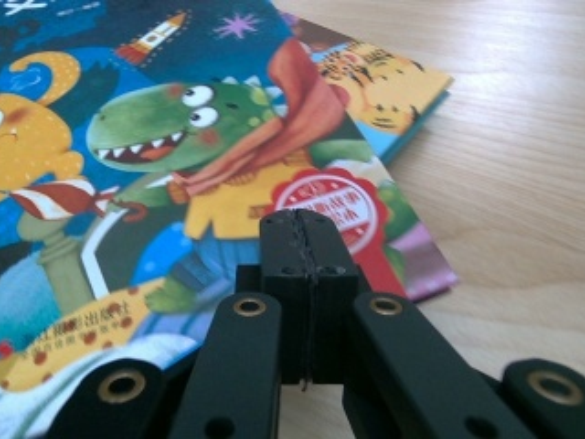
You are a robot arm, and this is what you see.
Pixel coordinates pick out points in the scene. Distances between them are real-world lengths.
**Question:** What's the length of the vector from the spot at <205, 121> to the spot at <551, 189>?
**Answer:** That's roughly 0.14 m.

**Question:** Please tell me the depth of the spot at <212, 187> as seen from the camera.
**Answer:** About 0.13 m.

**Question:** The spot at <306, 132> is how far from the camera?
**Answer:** Close to 0.14 m.

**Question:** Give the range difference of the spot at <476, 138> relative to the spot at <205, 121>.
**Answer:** It's 0.03 m deeper.

